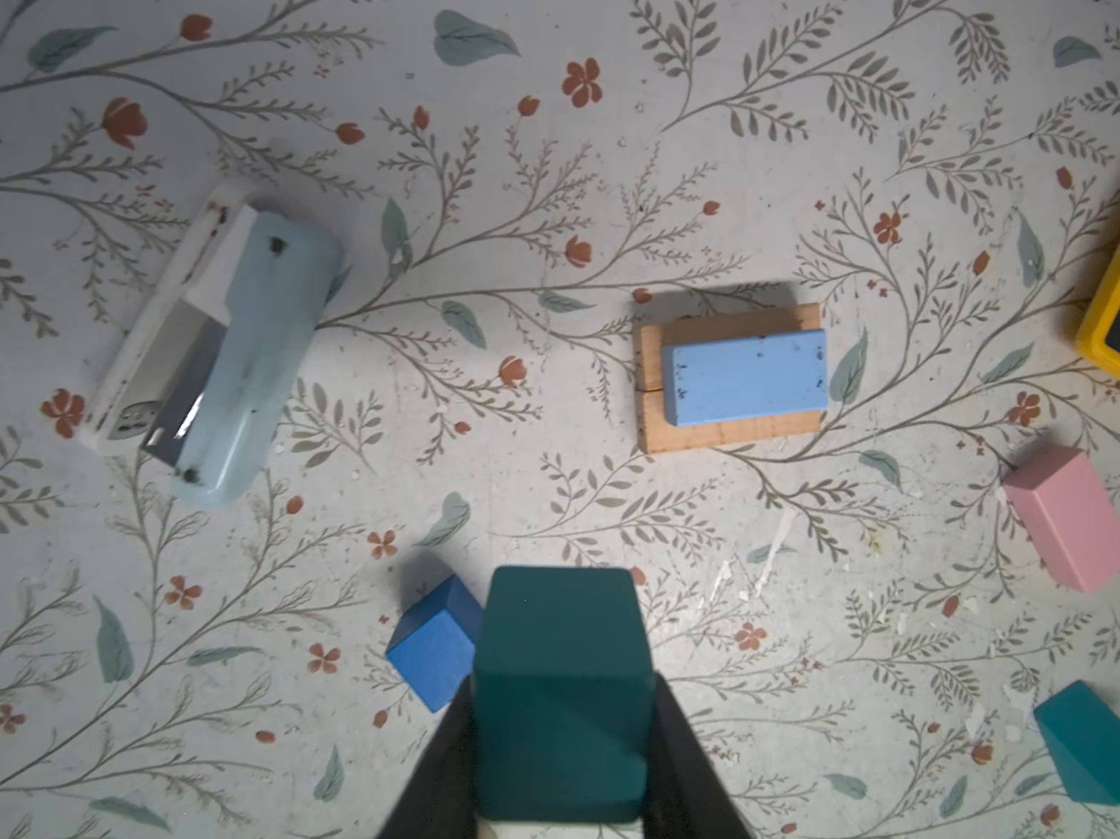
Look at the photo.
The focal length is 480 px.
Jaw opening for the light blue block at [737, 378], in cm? My estimate is 2.8 cm.
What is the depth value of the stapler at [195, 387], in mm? 167 mm from the camera.
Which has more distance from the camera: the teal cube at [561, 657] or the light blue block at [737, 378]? The light blue block sits farther back.
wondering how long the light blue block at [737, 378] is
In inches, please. It's 2.4 in long.
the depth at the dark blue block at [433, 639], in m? The camera is 0.182 m from the dark blue block at [433, 639].
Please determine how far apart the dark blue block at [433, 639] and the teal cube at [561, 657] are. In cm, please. 11.9 cm
